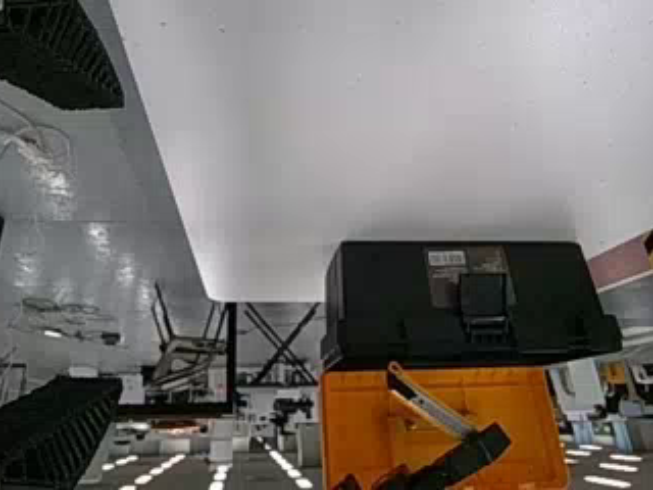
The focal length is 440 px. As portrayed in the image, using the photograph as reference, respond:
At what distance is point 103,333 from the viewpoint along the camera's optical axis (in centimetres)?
459.4

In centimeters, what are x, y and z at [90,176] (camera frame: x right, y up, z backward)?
(-97.9, 28.5, -175.7)

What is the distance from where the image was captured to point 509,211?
52.5cm

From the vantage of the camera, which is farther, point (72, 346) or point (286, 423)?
point (286, 423)

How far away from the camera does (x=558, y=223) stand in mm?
568

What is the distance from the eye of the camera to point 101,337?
4.793 meters

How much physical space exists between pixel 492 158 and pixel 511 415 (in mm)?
494

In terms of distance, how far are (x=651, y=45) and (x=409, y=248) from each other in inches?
13.04

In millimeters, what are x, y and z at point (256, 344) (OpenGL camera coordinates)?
(-803, -1122, -4974)

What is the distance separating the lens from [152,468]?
5.846 meters

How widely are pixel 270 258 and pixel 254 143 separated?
27.6 cm

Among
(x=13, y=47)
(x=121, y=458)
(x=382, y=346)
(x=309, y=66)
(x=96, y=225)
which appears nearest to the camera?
(x=13, y=47)

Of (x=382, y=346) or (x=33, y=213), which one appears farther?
(x=33, y=213)

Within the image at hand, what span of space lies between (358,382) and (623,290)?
166.67 inches

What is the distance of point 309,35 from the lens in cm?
26.6

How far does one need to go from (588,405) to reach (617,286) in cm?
475.9

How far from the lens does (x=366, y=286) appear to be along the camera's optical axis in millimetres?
552

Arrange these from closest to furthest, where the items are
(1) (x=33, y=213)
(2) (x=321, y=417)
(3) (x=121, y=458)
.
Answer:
(2) (x=321, y=417) → (1) (x=33, y=213) → (3) (x=121, y=458)

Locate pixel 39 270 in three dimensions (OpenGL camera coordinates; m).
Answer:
(-1.875, -0.168, -2.737)

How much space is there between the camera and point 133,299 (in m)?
3.491

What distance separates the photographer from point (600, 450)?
794.3 cm

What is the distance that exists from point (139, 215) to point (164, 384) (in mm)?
2238

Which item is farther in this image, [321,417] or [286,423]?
[286,423]
